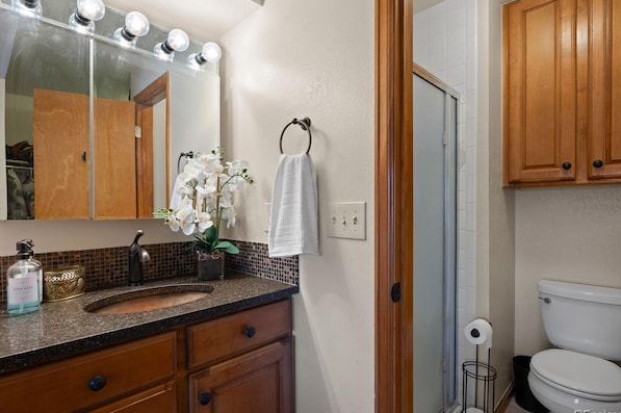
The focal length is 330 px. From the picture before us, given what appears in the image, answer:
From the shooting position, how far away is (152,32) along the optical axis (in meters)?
1.47

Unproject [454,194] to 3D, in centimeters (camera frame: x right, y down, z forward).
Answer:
(79, -7, 181)

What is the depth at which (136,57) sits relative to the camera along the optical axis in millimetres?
1417

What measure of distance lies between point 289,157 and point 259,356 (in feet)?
2.42

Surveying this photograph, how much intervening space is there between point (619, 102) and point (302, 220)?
170 centimetres

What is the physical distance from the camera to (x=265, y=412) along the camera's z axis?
1230mm

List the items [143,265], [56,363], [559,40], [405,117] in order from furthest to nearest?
[559,40] > [143,265] > [405,117] > [56,363]

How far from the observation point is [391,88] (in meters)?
1.04

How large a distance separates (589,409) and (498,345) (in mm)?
496

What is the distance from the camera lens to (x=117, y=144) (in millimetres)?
1364

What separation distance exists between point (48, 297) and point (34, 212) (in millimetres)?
304

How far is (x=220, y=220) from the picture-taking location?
4.87ft

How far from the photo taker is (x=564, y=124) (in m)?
1.77

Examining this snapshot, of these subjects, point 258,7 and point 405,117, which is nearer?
point 405,117

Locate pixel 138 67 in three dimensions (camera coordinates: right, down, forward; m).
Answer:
(-0.75, -0.61, 1.42)

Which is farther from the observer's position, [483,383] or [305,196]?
[483,383]

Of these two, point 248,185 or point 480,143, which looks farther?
point 480,143

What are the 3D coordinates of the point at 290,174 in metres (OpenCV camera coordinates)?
(-0.07, -0.12, 1.21)

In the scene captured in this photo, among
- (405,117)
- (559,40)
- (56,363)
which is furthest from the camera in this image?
(559,40)

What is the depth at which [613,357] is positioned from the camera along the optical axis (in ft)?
5.68

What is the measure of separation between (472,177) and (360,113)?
1.04 m

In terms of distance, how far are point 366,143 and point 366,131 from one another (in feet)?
0.12

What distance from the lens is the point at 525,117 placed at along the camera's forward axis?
1894mm
